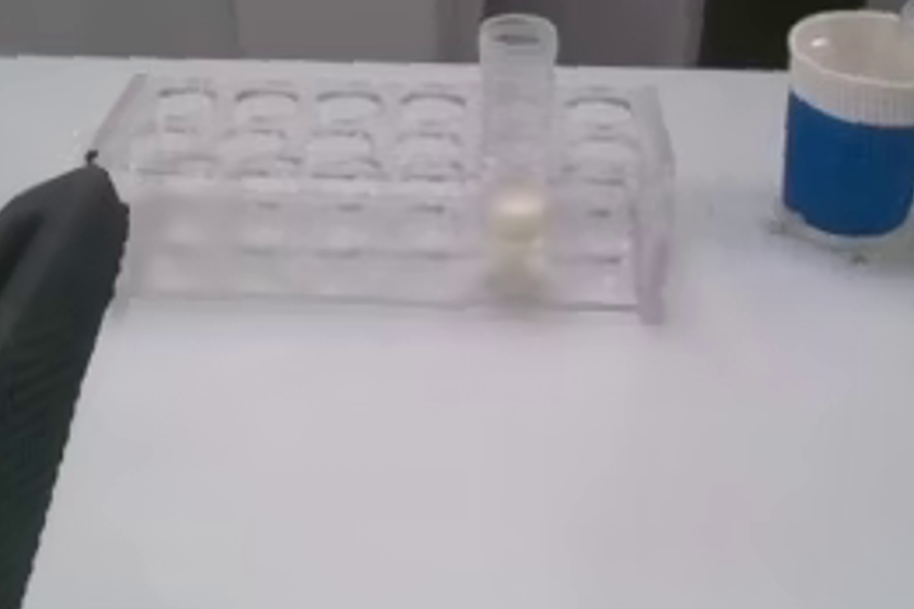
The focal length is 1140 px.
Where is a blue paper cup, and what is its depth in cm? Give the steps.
Location: (880, 64)
Edge pixels: (872, 237), (883, 17)
Apparent size = sqrt((883 - 872)^2 + (237 - 17)^2) = 220 px
Real size ≈ 10.2 cm
Depth = focal length * real size / apparent size = 1140 * 10.2 / 220 = 52.9 cm
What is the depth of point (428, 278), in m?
0.489
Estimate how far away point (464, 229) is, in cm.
47.4
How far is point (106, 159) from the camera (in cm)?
45.2
